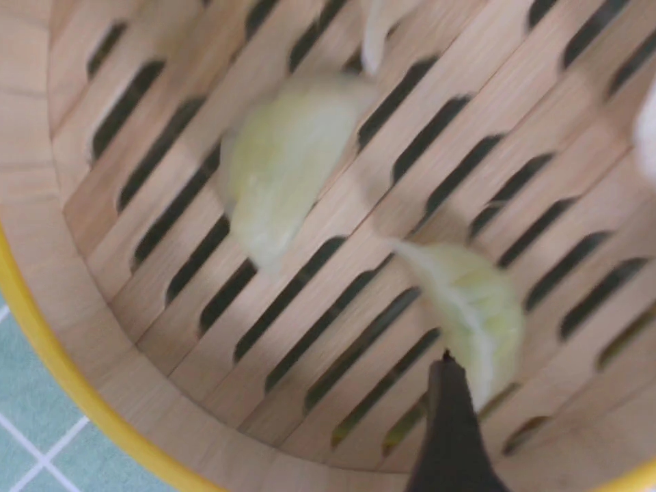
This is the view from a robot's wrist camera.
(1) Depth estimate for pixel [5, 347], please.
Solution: 232 millimetres.
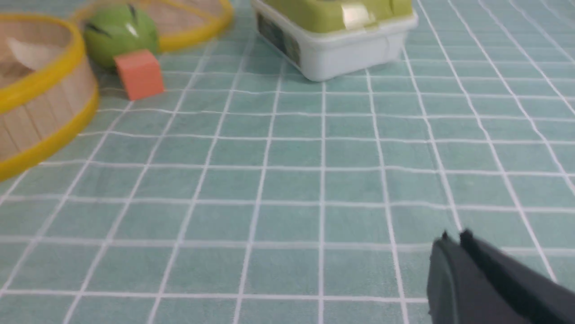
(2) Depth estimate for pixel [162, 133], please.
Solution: 372 millimetres.
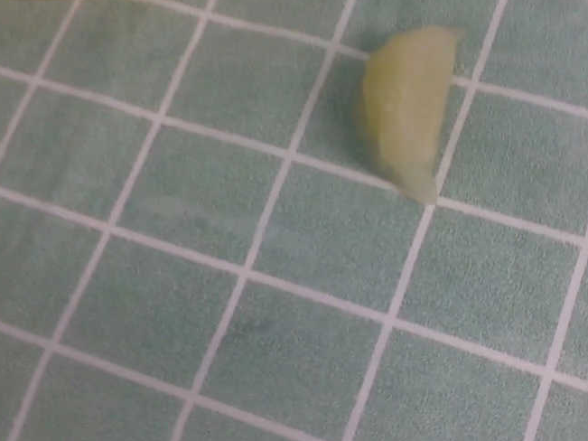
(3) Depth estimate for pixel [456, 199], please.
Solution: 246 millimetres.
